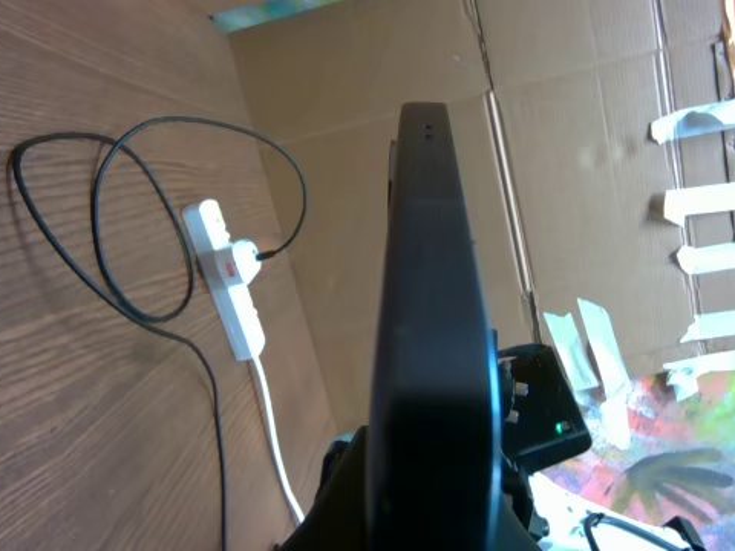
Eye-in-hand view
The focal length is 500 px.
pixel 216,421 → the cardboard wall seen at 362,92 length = 62.9 centimeters
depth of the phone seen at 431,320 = 6.3 centimeters
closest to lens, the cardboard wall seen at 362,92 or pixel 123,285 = pixel 123,285
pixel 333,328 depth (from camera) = 99.2 centimeters
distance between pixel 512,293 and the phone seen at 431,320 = 92.6 centimeters
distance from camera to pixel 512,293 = 94.7 centimeters
